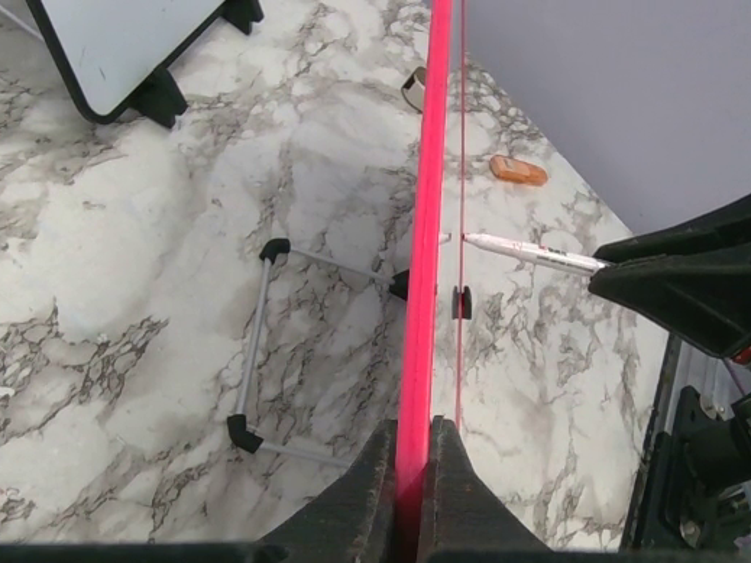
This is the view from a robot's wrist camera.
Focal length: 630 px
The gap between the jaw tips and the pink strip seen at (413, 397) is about 3 cm.
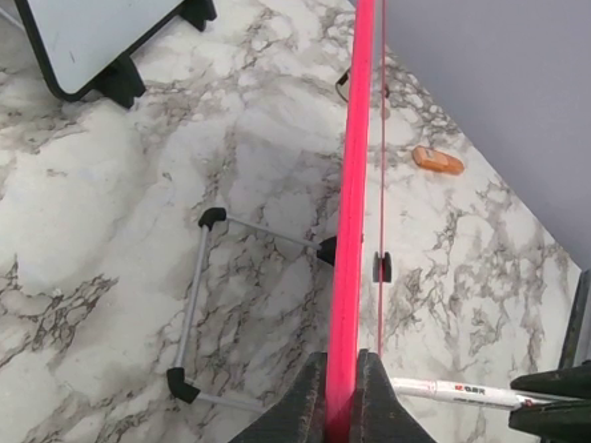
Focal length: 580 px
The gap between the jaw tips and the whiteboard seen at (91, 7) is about 37 cm.
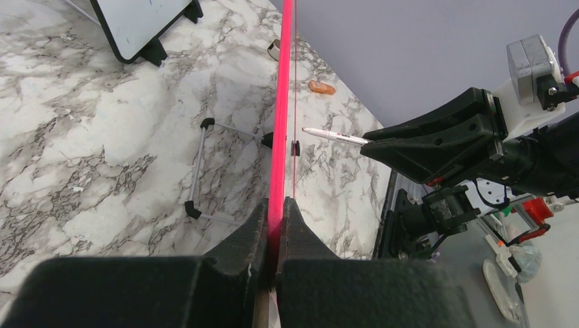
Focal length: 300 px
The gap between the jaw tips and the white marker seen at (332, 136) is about 20 cm.
